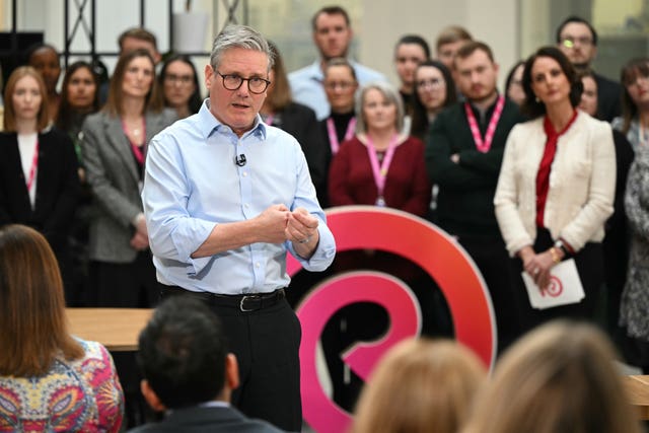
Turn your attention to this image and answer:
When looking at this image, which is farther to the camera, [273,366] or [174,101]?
[174,101]

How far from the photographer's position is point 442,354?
3.11 metres

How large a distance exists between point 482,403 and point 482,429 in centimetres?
4

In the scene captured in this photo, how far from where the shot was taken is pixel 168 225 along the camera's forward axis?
234 inches

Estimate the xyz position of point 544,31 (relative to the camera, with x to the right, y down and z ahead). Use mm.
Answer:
(1790, -1505, 17503)

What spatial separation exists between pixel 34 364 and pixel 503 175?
494cm

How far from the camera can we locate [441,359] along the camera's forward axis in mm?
3099

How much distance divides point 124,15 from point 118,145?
24.6ft

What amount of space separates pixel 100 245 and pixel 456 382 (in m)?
8.12

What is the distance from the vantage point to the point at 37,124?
36.6 ft

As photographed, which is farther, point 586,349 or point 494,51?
point 494,51

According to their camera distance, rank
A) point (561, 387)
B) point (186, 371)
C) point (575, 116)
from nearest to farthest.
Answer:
point (561, 387), point (186, 371), point (575, 116)

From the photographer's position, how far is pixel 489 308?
1022 centimetres

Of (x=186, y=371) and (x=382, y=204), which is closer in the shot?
(x=186, y=371)

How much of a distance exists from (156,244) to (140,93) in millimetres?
5186

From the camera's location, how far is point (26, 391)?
217 inches

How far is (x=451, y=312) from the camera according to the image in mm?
10403

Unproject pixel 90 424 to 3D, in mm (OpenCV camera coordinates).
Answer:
(-612, 544, 5621)

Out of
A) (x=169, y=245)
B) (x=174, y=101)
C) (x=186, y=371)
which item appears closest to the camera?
(x=186, y=371)

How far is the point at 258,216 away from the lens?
19.3ft

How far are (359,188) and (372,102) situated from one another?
46 cm

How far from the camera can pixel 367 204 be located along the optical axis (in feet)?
35.6

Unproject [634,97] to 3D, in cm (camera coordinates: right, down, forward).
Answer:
(156, -60, 1084)
